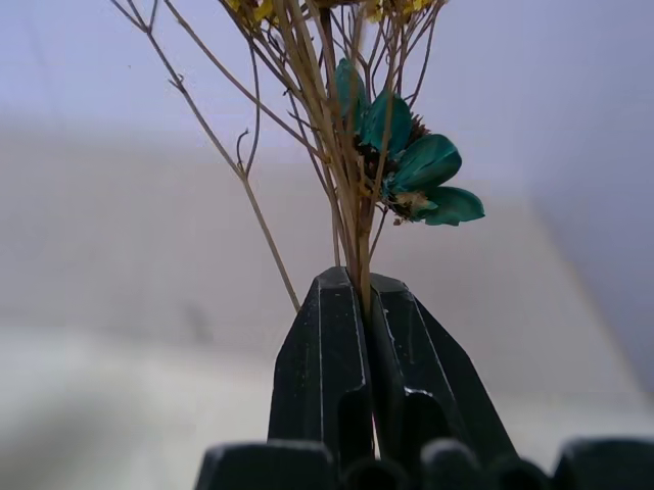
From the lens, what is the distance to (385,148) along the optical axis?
93 millimetres

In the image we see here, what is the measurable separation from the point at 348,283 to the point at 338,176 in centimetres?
2.5

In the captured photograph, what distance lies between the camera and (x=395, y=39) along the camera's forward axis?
0.326ft

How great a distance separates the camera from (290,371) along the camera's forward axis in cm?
6.3

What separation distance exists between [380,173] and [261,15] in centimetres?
4.6

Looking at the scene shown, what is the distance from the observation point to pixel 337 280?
0.273ft

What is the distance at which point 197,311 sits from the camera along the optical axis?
383mm

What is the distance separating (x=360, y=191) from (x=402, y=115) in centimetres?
2.2

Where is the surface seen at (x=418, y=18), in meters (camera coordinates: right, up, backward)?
(0.026, 0.062, -0.110)

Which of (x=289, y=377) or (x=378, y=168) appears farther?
(x=378, y=168)

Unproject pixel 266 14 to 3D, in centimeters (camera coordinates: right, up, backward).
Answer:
(-1.3, 5.3, -9.2)

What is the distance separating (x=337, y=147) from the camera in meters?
0.09

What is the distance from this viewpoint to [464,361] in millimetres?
66

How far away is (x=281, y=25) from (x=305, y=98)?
1.6cm

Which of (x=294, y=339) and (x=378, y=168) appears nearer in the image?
(x=294, y=339)

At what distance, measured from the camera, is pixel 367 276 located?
8.5cm

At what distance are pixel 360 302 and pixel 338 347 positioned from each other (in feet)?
0.06

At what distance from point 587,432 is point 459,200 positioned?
344 mm

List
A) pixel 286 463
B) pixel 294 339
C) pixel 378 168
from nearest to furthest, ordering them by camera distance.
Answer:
pixel 286 463
pixel 294 339
pixel 378 168

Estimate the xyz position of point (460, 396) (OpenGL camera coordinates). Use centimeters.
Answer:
(2.1, -2.3, -6.2)

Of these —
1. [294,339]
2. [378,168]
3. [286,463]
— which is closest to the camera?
[286,463]

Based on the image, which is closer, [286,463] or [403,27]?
[286,463]

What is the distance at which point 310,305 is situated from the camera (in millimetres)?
75
